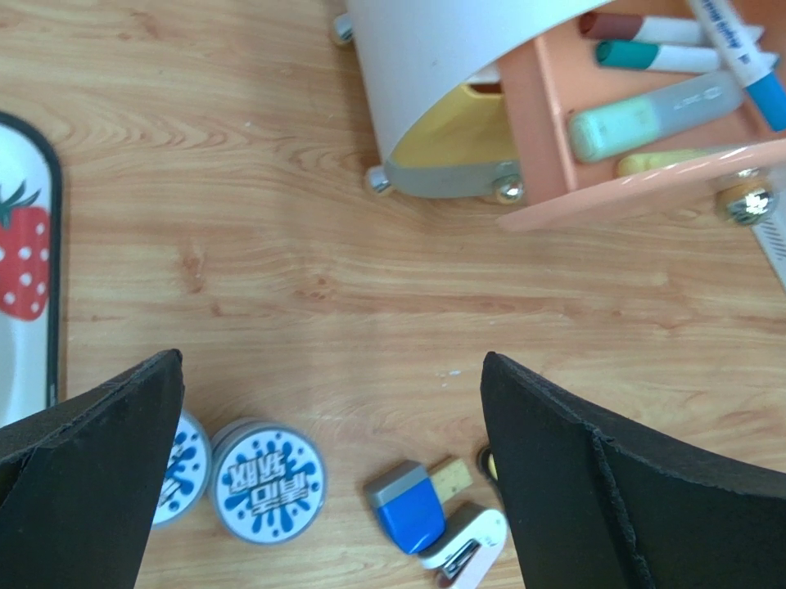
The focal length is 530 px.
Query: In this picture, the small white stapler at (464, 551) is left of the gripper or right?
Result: right
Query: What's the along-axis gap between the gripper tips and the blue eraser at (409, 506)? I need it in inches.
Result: 1.7 in
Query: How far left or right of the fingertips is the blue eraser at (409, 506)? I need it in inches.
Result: right by 2.0 in
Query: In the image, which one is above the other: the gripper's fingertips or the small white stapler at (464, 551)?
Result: the gripper's fingertips
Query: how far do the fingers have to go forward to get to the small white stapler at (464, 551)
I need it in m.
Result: 0.021 m
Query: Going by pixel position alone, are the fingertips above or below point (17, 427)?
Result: above
